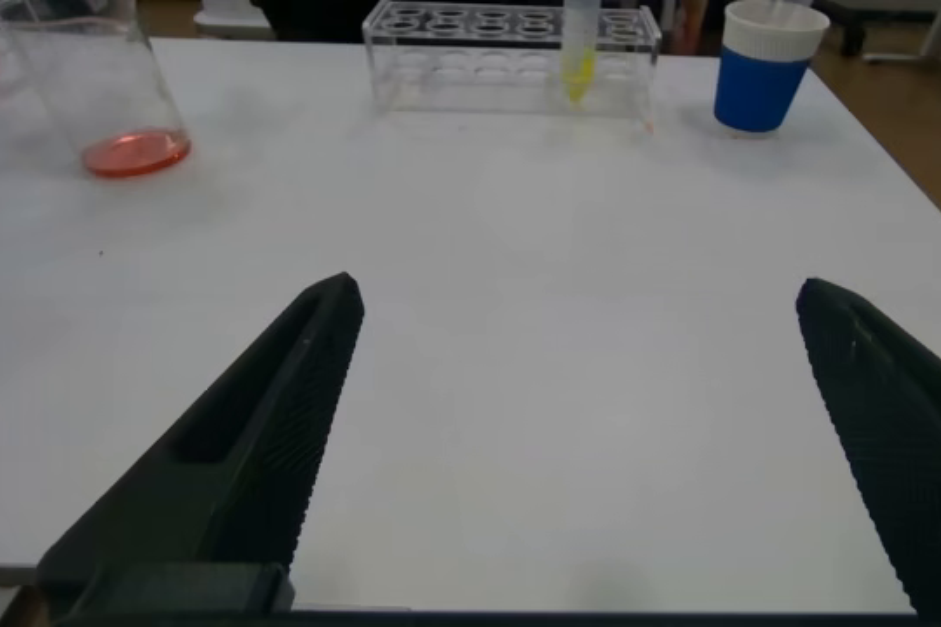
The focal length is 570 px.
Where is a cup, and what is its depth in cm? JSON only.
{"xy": [772, 28], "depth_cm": 41.3}
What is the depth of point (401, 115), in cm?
49.6
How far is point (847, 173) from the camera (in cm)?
44.2
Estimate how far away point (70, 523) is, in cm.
22.4
